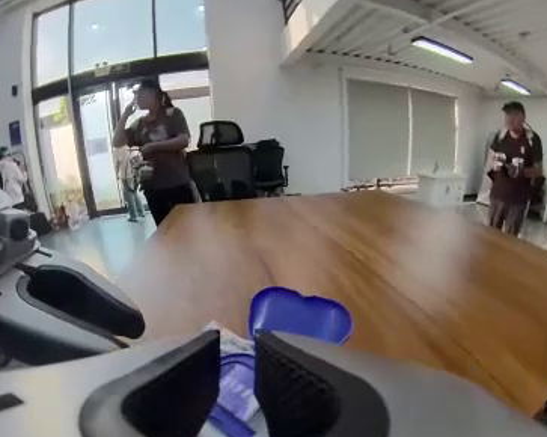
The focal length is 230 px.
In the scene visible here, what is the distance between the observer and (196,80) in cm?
347.5

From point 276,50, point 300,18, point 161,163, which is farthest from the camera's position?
point 276,50

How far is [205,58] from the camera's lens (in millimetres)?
3361

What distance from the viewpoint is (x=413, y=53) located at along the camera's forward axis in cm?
316.3

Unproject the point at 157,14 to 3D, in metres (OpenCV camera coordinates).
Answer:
(-1.880, -3.678, 2.883)

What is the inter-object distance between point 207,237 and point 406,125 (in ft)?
16.95

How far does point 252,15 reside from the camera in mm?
3046

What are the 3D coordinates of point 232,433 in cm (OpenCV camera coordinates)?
(-2.3, 16.2, 13.2)

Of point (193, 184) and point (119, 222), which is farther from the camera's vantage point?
point (119, 222)

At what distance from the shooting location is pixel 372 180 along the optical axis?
4485 millimetres

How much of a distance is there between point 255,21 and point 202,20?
959 mm

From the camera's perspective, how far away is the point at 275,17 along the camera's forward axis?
3135 mm

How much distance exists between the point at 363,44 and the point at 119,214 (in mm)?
5249

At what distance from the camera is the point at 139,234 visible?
9.601 feet

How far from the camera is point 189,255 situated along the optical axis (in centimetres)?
47.7

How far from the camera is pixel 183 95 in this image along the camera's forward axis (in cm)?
350.1

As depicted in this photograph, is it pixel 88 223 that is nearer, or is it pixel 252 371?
pixel 252 371

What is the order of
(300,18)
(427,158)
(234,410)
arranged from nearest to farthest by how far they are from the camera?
1. (234,410)
2. (300,18)
3. (427,158)

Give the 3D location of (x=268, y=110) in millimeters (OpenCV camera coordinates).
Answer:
(-35, -1781, 3588)

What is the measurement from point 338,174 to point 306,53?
218.1cm

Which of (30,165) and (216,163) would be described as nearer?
(216,163)

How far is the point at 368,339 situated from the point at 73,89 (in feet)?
17.16

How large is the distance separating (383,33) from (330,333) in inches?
155.47
